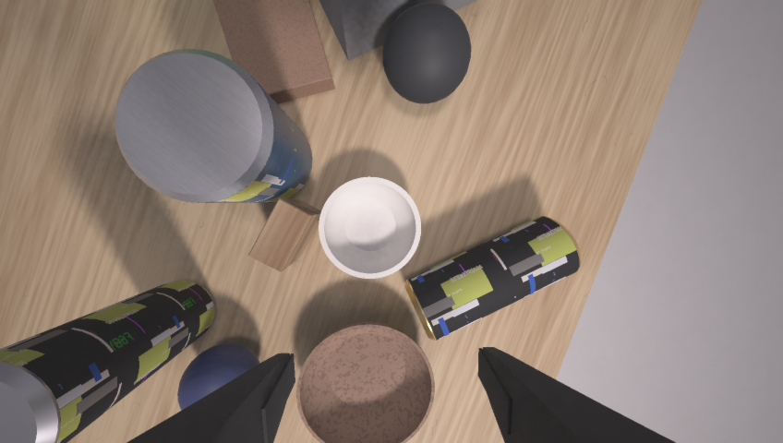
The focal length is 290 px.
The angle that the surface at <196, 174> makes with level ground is 0°.
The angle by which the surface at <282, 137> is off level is 90°.
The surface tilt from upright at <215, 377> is 51°.
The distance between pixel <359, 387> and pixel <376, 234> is 13.9 centimetres.
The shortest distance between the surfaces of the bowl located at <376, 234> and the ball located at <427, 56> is 6.4 centimetres.
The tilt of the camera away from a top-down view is 6°.
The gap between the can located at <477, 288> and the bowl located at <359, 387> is 1.0 centimetres.
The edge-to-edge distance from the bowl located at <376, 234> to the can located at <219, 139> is 2.5 centimetres.
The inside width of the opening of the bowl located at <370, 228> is 7.3 centimetres.
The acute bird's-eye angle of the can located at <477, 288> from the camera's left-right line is 25°.
